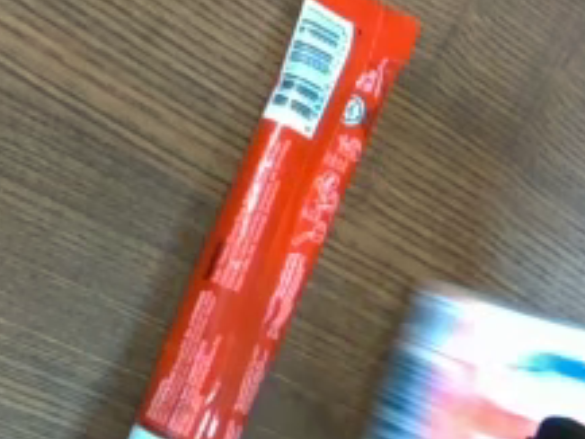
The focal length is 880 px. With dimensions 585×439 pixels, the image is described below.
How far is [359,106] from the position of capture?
23.9 cm

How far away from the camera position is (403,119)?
25.1 cm

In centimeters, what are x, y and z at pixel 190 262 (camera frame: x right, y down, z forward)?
(-2.7, 1.1, 22.8)

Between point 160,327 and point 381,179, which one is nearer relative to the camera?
point 160,327

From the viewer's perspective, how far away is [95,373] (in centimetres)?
22.2

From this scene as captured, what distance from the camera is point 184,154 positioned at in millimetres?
221

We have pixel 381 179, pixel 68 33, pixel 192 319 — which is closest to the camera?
pixel 68 33

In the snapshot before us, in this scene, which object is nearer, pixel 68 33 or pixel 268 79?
pixel 68 33

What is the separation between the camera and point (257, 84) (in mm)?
227

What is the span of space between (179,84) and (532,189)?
0.116 m

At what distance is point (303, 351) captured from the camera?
0.251 m

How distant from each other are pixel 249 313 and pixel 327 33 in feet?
0.247

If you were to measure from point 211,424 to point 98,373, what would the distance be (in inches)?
1.24

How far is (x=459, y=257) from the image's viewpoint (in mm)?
270

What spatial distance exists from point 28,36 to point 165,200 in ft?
0.178

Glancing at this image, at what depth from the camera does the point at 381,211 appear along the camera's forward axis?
0.254m

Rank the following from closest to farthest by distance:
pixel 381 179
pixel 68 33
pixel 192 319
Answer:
1. pixel 68 33
2. pixel 192 319
3. pixel 381 179

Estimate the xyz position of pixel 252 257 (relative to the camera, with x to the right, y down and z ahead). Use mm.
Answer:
(-11, 10, 231)

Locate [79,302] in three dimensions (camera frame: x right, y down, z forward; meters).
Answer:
(-0.053, 0.021, 0.216)

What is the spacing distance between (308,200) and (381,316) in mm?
45

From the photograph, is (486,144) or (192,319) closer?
(192,319)

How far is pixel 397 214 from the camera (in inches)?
10.09

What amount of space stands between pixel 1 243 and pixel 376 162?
104mm
